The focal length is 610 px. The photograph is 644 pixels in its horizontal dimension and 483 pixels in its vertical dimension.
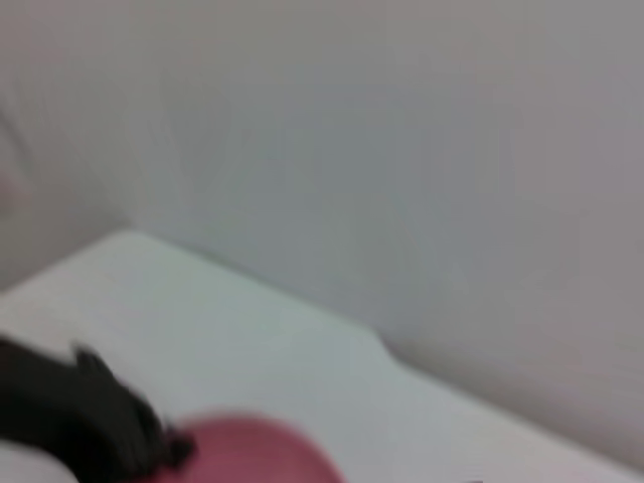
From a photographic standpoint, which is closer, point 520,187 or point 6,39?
point 520,187

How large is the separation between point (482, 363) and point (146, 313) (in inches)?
13.51

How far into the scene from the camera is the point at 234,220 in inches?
26.08

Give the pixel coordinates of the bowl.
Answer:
[253,449]

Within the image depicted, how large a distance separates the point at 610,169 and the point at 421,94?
13.9 cm

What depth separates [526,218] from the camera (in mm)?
435

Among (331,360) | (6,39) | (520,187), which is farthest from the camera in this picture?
(6,39)

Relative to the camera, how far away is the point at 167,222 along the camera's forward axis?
2.452ft

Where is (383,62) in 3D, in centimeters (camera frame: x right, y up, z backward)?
(4.0, 13.2, -44.9)

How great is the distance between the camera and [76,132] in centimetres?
75.8

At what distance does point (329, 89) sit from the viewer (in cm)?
49.3

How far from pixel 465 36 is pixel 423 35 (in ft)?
0.104

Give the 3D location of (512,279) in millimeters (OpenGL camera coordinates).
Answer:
(141, -28, -468)

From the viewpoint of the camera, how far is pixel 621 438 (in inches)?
18.59

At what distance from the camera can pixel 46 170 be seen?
84.2cm

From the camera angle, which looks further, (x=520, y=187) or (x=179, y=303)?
(x=179, y=303)

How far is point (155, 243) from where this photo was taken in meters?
0.754

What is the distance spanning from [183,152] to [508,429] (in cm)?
42.2
